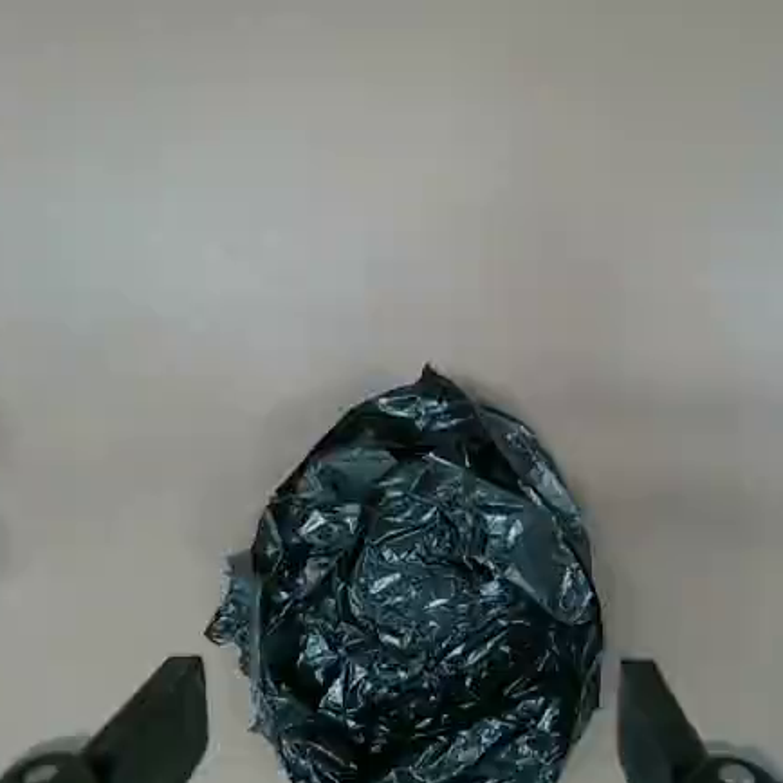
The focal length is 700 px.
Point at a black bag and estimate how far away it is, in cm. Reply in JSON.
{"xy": [408, 612], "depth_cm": 62.1}
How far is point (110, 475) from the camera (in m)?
0.611
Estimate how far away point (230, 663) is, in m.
0.643
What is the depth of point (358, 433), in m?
0.493
